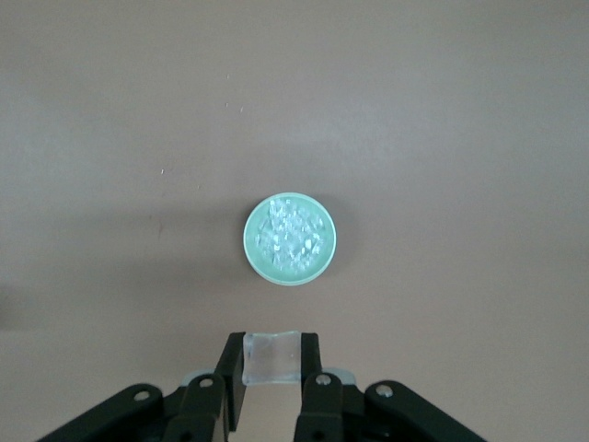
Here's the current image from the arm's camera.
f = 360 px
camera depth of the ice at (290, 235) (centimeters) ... 54.0
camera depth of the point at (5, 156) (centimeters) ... 54.7
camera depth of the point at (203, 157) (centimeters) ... 54.9
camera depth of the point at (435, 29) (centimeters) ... 52.2
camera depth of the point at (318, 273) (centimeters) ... 52.0
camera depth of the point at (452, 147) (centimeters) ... 54.7
